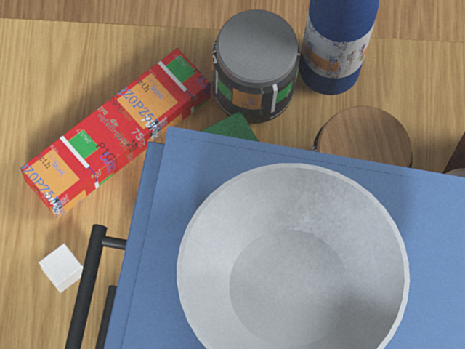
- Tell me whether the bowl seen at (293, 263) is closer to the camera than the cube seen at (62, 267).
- Yes
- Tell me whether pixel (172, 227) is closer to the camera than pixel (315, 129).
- Yes
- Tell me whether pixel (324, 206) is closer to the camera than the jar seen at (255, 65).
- Yes
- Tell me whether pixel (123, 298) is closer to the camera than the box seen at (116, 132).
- Yes
